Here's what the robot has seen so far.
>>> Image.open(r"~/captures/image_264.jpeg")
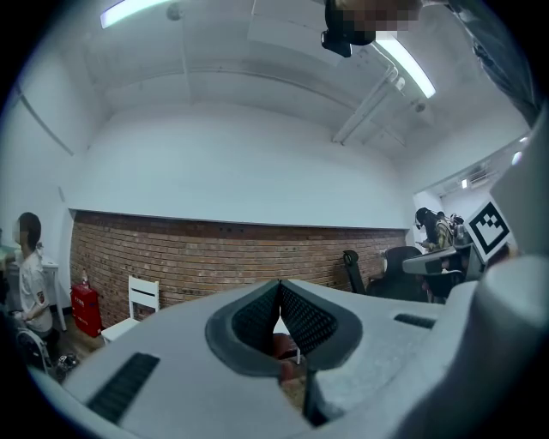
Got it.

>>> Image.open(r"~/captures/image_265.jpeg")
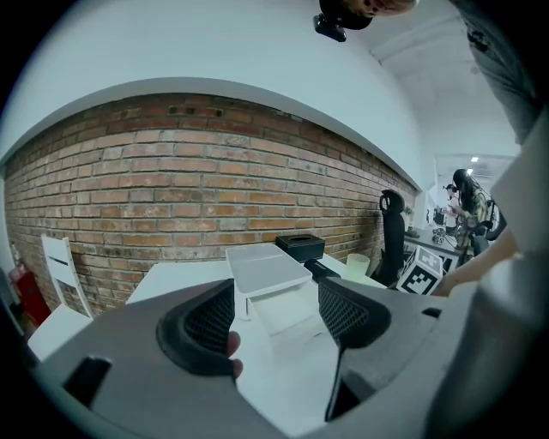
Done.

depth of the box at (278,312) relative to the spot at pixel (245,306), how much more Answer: Around 4.1 centimeters.
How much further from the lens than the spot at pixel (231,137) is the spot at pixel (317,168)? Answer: Around 18.3 centimeters.
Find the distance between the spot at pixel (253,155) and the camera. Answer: Around 50.4 centimeters.
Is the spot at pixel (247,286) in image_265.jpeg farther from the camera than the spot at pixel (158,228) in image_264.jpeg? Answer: No.
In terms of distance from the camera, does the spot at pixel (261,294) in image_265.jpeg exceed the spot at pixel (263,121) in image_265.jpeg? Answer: No.
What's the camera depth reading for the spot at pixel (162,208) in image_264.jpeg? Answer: Around 89.8 centimeters.
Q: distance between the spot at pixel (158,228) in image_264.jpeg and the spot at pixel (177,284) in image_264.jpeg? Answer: Around 54.8 centimeters.
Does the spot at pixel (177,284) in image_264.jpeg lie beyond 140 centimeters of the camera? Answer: No.
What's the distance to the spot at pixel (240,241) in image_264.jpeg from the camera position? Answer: Around 114.5 centimeters.
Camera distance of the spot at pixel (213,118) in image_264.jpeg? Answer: Around 125.9 centimeters.
